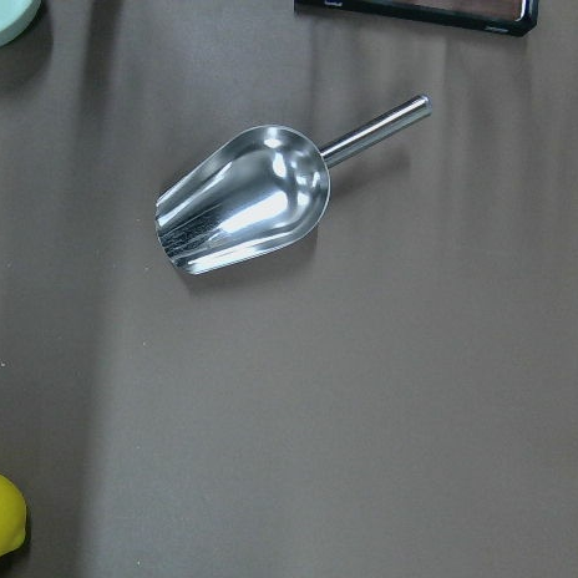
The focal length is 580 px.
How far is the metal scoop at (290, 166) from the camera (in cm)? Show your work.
Real size ≈ 8.5 cm
Endpoints: (261, 126), (323, 213)
Size in pixels = √((323 - 261)² + (213 - 126)²) = 107 px
Distance = focal length · real size / size in pixels = 580 · 8.5 / 107 = 46.1 cm
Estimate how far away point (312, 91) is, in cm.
50.5
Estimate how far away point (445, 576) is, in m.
0.486
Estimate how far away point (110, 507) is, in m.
0.477
